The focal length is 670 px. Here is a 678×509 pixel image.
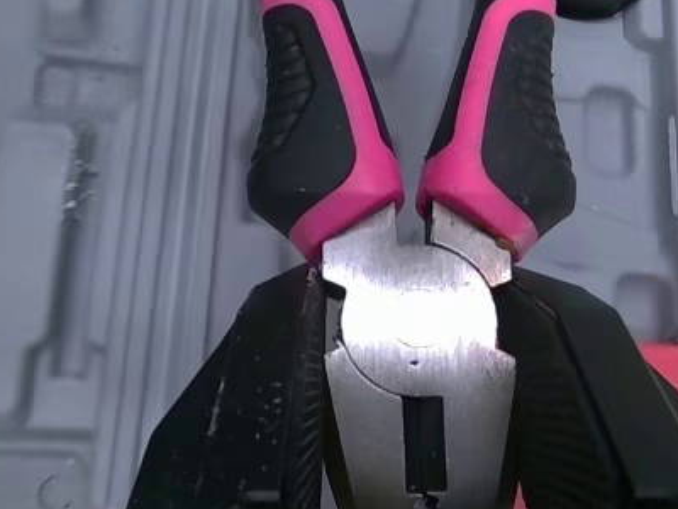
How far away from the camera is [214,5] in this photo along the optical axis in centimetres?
14.9

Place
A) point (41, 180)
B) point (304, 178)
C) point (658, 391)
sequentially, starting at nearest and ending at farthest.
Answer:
point (658, 391)
point (304, 178)
point (41, 180)

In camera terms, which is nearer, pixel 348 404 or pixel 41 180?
pixel 348 404

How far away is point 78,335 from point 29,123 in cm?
4.7

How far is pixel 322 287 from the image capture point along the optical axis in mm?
85

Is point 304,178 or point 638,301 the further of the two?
point 638,301

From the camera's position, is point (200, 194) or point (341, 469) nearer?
point (341, 469)

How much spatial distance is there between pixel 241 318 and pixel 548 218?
0.041 m

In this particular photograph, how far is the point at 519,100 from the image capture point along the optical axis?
85 millimetres

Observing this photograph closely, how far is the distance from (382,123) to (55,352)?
0.299 ft

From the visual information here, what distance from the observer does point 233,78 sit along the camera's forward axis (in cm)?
14.8

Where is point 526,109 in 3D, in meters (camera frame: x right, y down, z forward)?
(0.024, -0.019, 0.085)

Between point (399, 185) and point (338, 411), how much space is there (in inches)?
1.16

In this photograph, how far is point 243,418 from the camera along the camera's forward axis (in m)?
0.063

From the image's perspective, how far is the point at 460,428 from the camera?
0.078m

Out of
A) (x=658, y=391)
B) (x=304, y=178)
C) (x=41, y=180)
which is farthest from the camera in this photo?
(x=41, y=180)

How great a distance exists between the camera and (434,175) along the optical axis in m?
0.085

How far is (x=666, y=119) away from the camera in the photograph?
162 millimetres

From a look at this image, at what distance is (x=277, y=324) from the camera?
7.4cm

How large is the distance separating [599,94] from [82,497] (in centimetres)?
15.4

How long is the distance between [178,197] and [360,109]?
0.222 feet

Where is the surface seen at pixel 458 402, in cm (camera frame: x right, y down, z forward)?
(1.4, 1.7, 7.8)

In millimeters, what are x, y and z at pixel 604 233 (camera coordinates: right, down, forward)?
(65, -5, 160)
